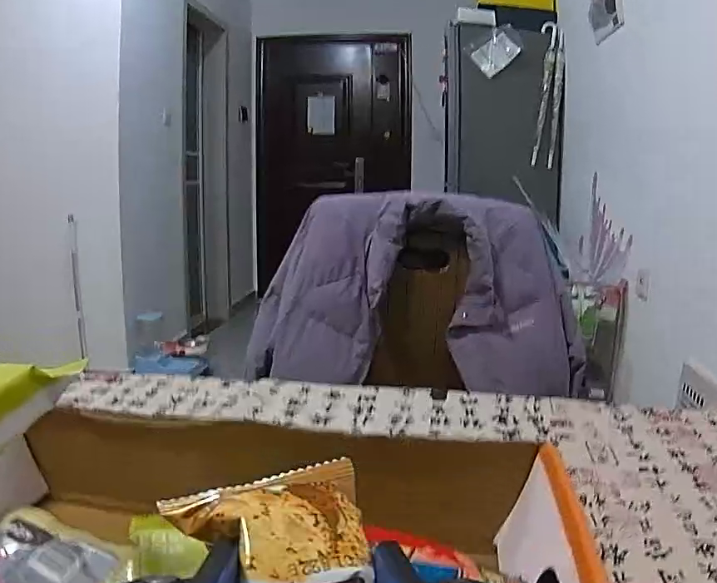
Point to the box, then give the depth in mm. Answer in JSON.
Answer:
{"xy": [572, 516], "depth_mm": 231}

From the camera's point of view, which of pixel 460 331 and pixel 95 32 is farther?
pixel 95 32

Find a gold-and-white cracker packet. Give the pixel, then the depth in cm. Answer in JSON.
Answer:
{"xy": [298, 557], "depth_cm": 13.0}

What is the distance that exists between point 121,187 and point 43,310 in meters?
0.712

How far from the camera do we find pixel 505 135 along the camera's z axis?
290.8 centimetres

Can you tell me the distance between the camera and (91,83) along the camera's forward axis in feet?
8.315

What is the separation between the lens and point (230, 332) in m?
3.778

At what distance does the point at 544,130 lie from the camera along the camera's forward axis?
286.6 centimetres

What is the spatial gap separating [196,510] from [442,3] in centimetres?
486.7

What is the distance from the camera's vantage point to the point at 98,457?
1.122 ft

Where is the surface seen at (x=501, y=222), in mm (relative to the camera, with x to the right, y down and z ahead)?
(261, -131, 1113)

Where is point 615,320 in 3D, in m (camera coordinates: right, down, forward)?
(0.844, 0.068, 1.913)

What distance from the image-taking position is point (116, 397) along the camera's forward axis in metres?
0.555

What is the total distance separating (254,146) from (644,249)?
3544mm

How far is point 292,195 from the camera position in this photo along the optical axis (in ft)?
15.605

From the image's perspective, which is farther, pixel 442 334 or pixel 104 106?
pixel 104 106

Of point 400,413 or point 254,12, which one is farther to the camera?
point 254,12

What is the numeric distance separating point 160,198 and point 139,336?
2.451 feet

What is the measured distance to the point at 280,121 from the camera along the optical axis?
467.6 cm
